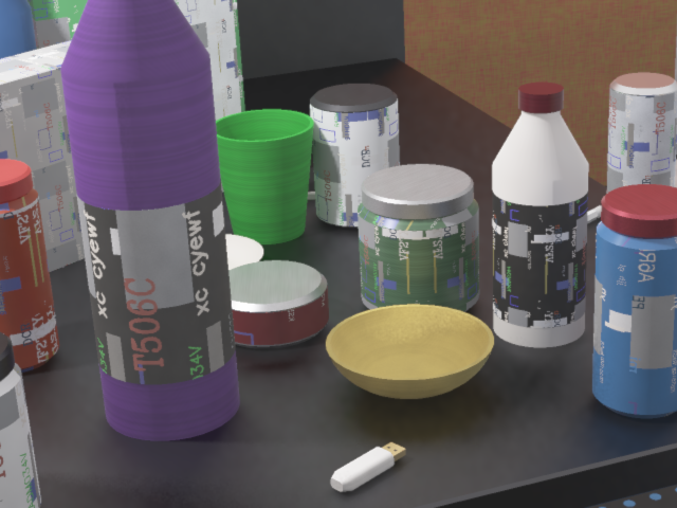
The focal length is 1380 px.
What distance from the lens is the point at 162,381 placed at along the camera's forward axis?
0.849 m

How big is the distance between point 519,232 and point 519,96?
0.298 feet

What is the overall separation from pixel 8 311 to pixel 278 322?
0.604 feet

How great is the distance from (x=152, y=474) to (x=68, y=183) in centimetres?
35.8

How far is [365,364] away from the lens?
934 millimetres

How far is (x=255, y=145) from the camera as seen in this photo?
1.108 m

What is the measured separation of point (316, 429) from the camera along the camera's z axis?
0.869m

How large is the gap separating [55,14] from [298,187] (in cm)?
29.3

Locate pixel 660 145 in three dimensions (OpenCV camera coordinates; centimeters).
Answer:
(25.0, -8.4, 106.8)

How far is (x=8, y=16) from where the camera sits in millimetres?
1150

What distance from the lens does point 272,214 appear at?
3.742 ft

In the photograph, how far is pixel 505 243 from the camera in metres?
0.941

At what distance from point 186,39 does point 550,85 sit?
26.3 centimetres

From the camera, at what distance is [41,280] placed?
3.105 ft

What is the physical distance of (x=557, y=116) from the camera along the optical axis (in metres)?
0.918

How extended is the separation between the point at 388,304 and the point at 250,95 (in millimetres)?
624

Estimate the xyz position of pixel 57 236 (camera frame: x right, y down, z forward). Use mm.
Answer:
(-228, -14, 1118)

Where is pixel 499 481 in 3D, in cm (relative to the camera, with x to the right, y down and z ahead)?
(9.4, 13.2, 80.4)
